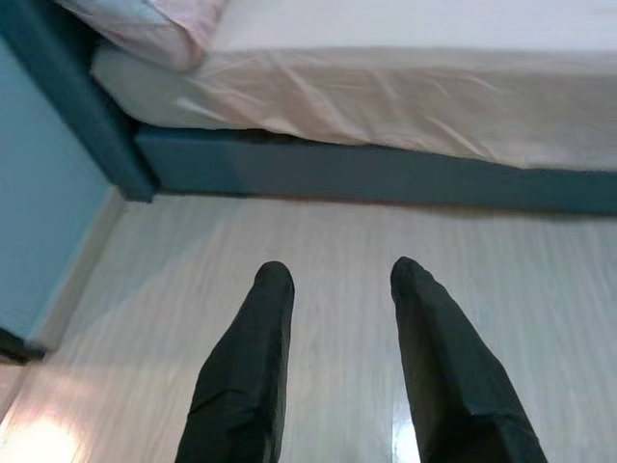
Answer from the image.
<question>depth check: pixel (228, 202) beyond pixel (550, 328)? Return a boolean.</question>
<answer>True</answer>
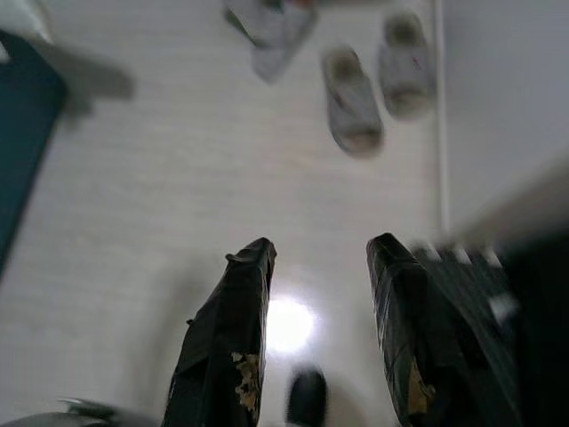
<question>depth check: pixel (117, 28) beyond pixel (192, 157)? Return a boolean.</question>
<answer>True</answer>
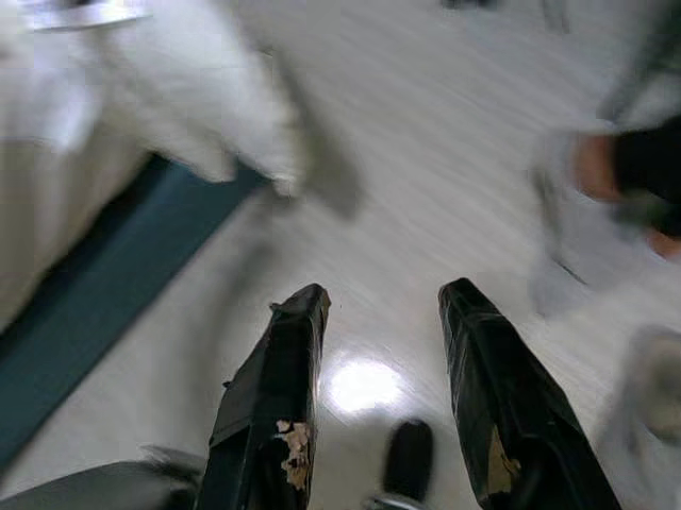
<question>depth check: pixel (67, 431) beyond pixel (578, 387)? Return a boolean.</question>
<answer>True</answer>
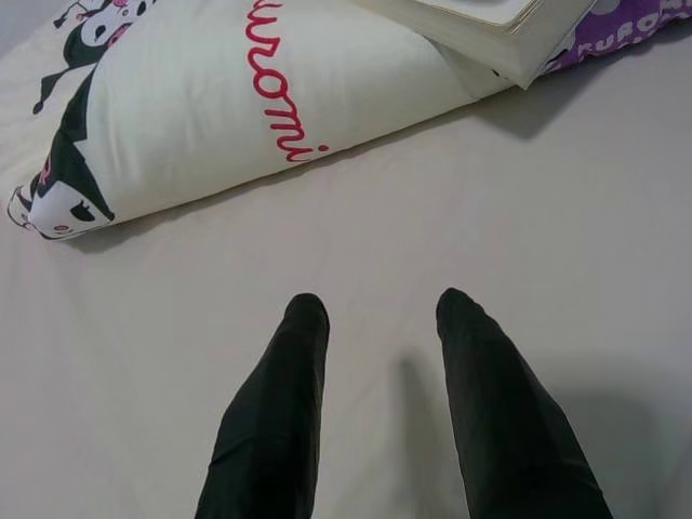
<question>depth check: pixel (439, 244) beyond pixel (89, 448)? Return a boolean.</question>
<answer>False</answer>
